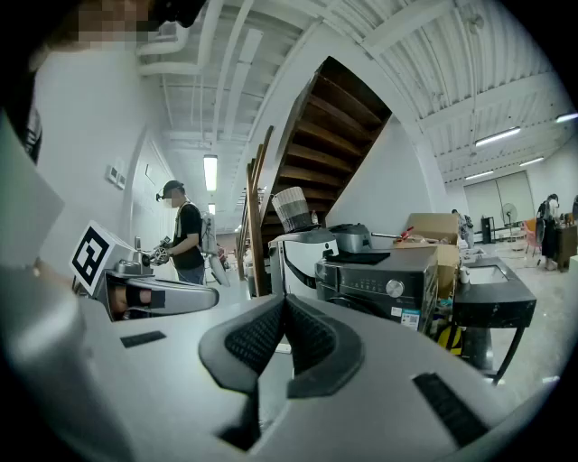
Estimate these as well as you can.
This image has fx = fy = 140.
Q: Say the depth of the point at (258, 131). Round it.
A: 144 cm
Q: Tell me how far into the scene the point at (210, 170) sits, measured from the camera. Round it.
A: 187 cm
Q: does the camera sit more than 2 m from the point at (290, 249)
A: nope
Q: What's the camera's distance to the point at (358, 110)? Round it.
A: 120 cm
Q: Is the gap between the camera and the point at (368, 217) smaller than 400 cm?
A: yep
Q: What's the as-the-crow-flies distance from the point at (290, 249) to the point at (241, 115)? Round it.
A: 166 cm
